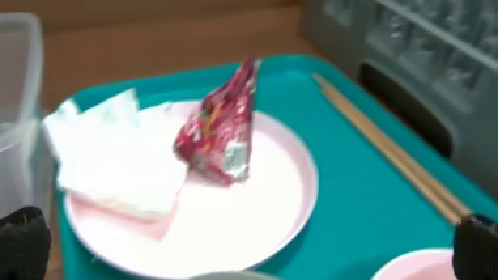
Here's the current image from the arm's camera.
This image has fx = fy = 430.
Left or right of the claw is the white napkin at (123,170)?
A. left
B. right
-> A
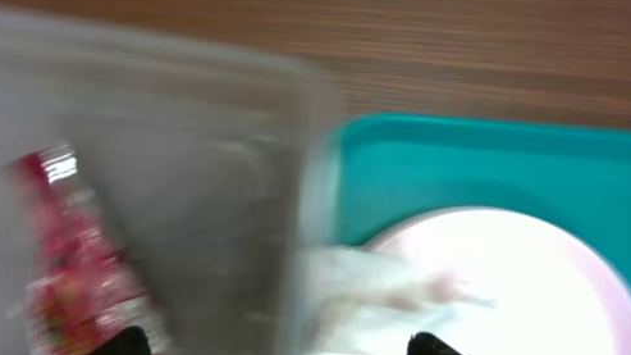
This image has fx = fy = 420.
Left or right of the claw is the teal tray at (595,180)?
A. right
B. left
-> A
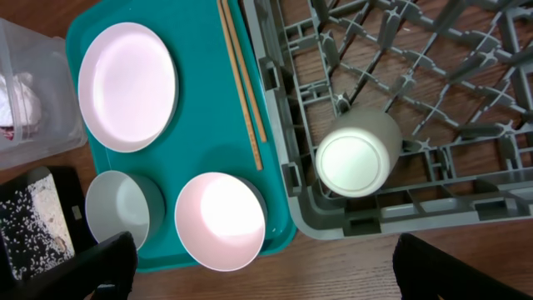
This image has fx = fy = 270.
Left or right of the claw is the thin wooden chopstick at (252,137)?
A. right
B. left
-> B
